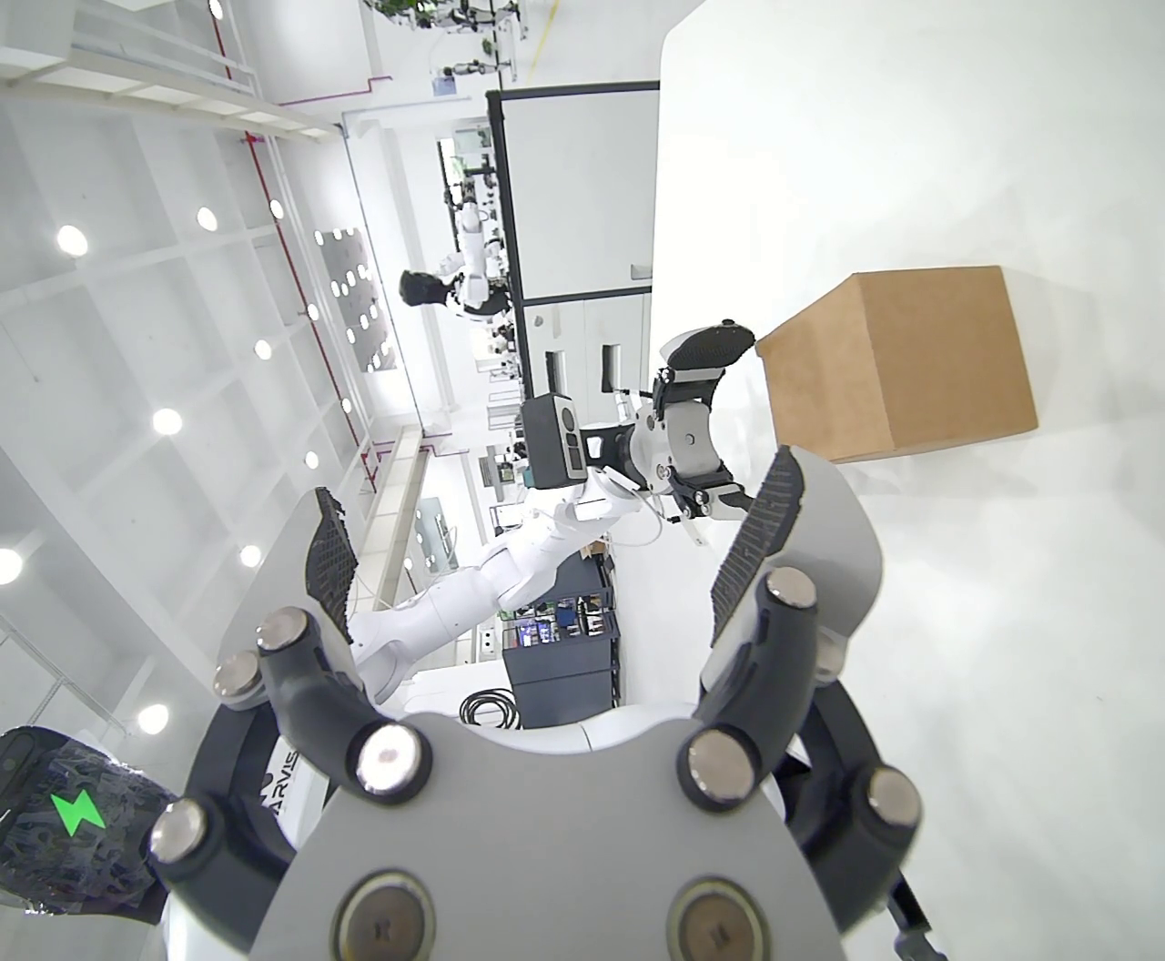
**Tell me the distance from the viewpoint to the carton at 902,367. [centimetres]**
It's 19.2 centimetres away.

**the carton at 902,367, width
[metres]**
Somewhere near 0.085 metres.

